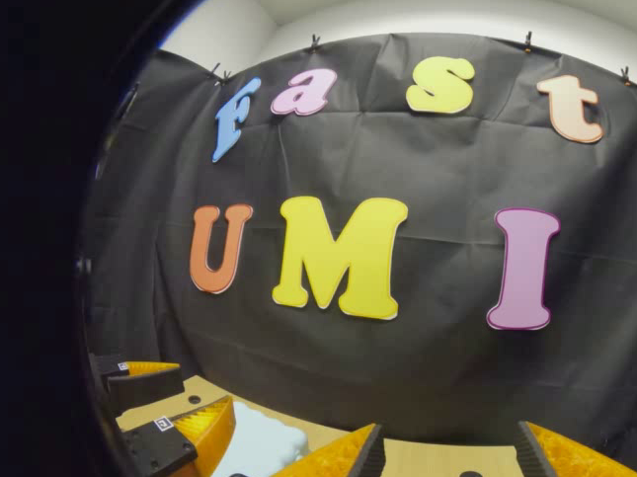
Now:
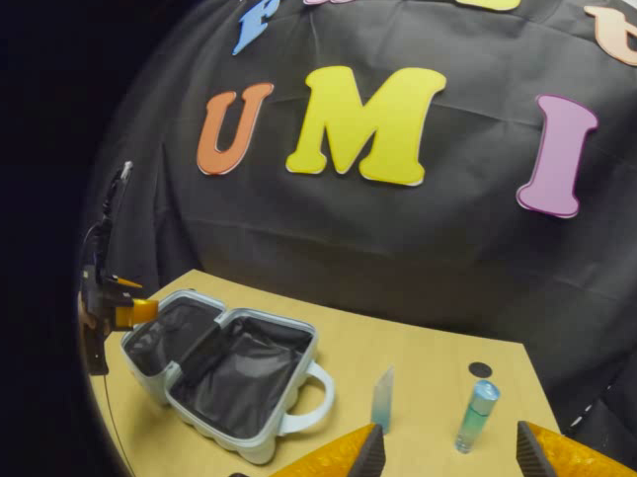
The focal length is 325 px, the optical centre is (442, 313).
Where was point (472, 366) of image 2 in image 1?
[463, 475]
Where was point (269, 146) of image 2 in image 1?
[255, 273]
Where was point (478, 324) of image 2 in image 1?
[468, 433]
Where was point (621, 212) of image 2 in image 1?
[593, 309]
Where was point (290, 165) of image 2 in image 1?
[276, 297]
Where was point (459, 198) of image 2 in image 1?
[433, 329]
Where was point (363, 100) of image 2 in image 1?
[334, 234]
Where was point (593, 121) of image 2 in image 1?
[554, 225]
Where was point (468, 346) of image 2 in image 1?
[459, 456]
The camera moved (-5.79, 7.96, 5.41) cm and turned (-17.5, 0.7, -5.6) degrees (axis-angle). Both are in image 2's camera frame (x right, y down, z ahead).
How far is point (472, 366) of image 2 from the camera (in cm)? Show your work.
Same point in image 1: (463, 475)
Lens distortion: too large to triangulate
Depth by eye ≈ 71.4 cm
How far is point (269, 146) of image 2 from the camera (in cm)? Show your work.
Same point in image 1: (255, 273)
Lens distortion: too large to triangulate
Depth by eye ≈ 63.6 cm
